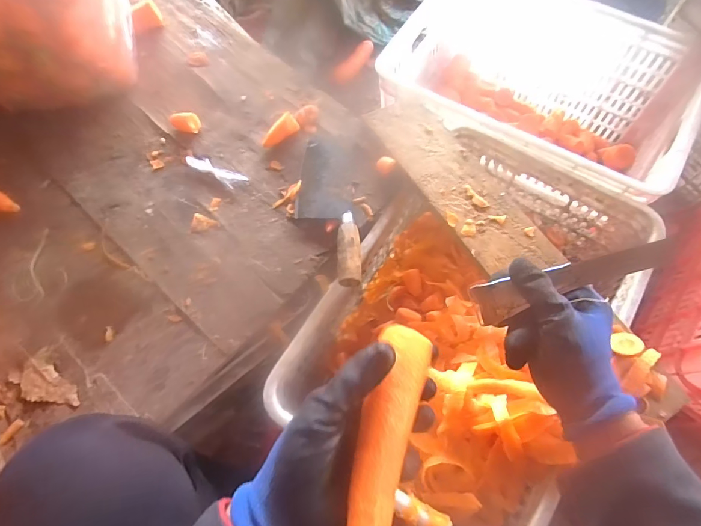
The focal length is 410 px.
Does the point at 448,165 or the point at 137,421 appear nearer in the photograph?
the point at 137,421

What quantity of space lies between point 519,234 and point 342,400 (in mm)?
373

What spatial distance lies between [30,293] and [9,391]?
0.400ft

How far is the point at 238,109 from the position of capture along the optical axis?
655 mm

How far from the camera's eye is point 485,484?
0.480 m

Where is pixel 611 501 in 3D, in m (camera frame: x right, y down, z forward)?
(0.193, 0.175, 0.286)

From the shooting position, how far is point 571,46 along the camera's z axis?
2.627 ft

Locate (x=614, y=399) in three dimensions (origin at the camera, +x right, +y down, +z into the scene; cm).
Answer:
(20.1, 10.4, 29.5)

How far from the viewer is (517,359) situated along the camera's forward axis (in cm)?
34.8

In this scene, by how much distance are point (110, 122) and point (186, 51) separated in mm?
170

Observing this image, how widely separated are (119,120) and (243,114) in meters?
0.187

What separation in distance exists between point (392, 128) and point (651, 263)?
70.2 centimetres

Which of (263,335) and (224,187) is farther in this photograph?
(224,187)

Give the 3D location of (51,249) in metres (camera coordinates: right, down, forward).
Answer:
(-0.395, -0.018, 0.577)

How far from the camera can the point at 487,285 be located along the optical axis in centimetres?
36.7

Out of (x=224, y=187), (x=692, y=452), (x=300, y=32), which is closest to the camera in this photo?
(x=224, y=187)

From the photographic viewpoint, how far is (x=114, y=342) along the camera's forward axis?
0.533 meters

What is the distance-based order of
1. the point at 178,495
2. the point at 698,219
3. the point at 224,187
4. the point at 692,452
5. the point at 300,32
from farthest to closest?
1. the point at 300,32
2. the point at 698,219
3. the point at 692,452
4. the point at 224,187
5. the point at 178,495

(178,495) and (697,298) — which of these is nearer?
(178,495)

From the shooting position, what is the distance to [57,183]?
607mm

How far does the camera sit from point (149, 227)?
1.930 ft

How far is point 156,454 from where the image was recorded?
0.396m

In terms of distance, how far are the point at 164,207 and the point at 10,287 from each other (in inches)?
8.25
